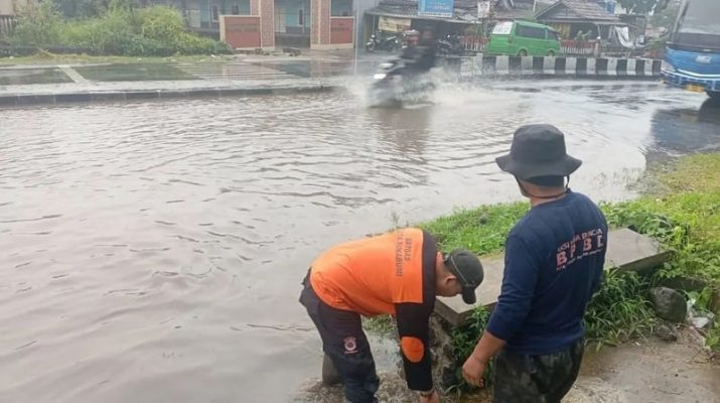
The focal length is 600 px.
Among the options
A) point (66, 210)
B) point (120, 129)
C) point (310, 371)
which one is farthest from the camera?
point (120, 129)

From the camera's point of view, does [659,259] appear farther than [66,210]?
No

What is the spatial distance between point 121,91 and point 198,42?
12.9m

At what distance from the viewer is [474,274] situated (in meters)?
2.46

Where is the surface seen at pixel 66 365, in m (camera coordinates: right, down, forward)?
(-1.90, 1.06, 3.92)

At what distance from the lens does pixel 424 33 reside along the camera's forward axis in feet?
50.7

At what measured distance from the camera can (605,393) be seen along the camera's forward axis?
3404 millimetres

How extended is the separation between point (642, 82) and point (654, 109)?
906 cm

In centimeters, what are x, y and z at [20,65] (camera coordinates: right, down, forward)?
(-1136, -453, 2020)

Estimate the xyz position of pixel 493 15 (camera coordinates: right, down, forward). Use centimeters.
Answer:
(745, -1034, 3359)

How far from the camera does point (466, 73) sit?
71.6 ft

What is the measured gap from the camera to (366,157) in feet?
30.7

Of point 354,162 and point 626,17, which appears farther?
point 626,17

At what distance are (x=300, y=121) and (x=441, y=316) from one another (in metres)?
9.10

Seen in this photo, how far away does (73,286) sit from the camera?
498 cm

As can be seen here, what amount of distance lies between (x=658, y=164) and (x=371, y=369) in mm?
8053

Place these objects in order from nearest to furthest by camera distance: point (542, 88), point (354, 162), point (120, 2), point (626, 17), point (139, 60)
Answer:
point (354, 162)
point (542, 88)
point (139, 60)
point (120, 2)
point (626, 17)

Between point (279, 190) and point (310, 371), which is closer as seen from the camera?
point (310, 371)

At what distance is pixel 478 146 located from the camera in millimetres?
10500

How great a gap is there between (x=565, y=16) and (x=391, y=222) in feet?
102

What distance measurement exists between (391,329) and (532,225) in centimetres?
228

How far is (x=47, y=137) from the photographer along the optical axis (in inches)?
401

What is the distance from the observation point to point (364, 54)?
100 feet
